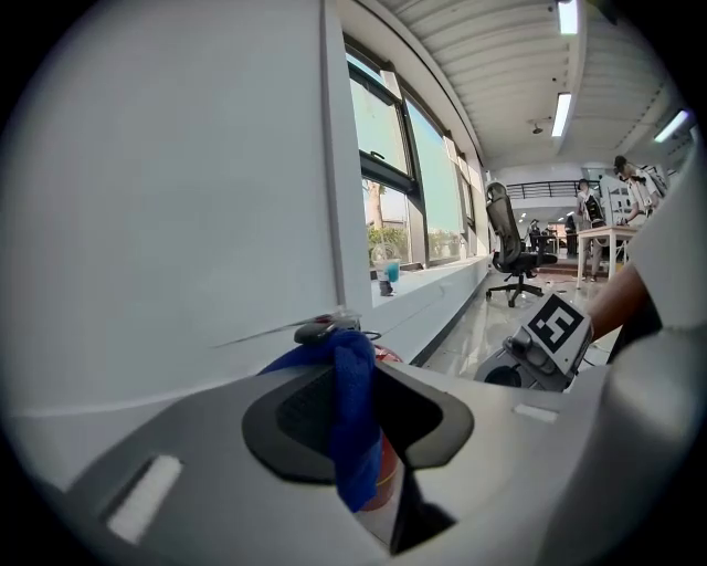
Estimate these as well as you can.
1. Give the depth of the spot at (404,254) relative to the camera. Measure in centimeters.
120.9 centimeters
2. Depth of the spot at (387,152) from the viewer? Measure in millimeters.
971 millimeters
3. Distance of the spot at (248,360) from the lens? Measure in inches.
10.2 inches
